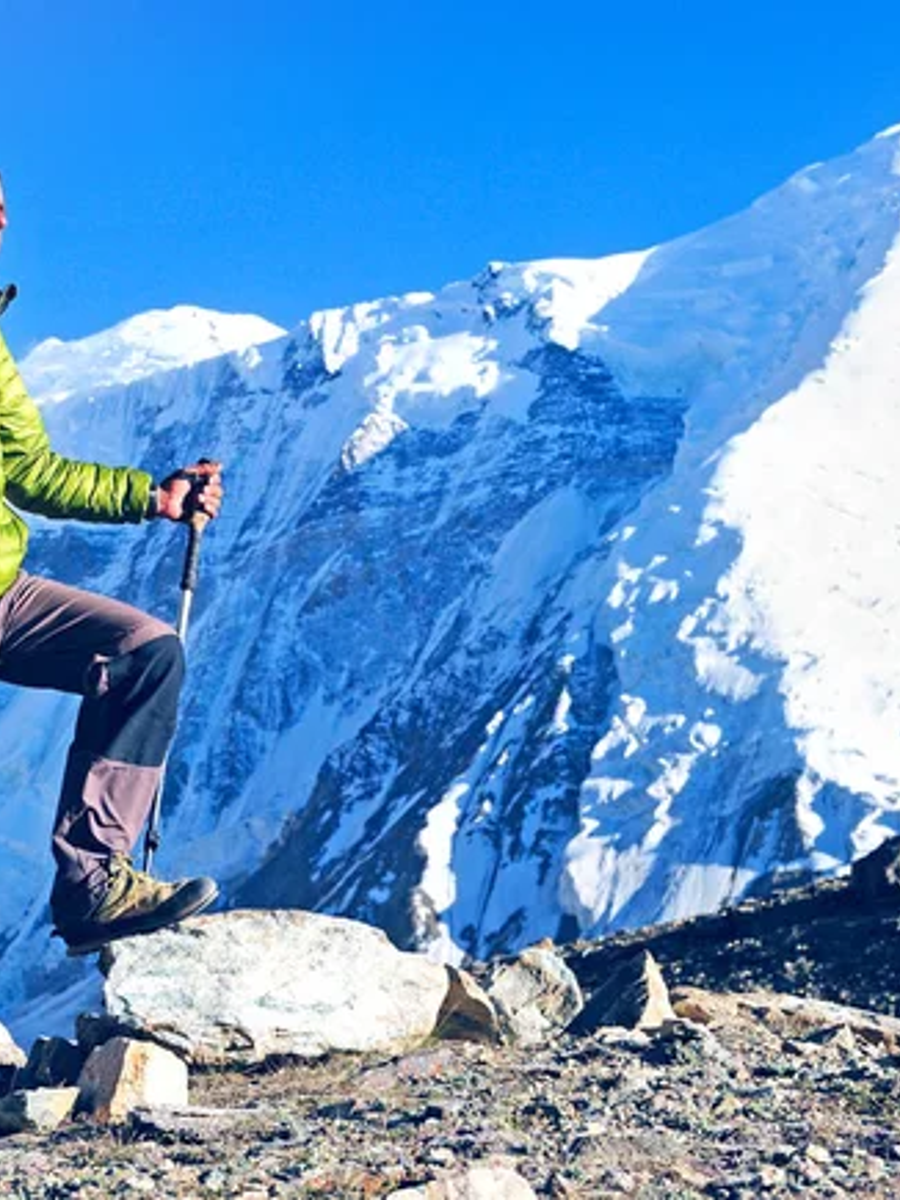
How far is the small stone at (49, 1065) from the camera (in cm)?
1014.8
